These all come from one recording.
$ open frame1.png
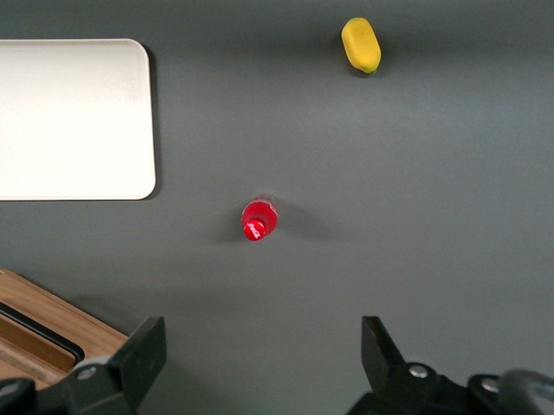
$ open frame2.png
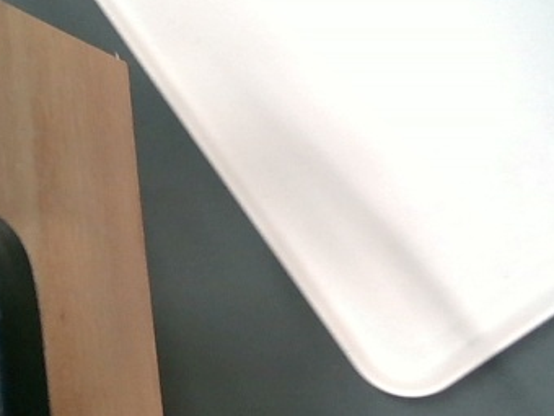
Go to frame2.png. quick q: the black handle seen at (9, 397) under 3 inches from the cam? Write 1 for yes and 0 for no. 0
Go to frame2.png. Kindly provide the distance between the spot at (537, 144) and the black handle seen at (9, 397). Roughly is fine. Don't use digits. Eleven inches.
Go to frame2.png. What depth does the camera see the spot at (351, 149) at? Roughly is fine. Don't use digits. Fourteen inches.
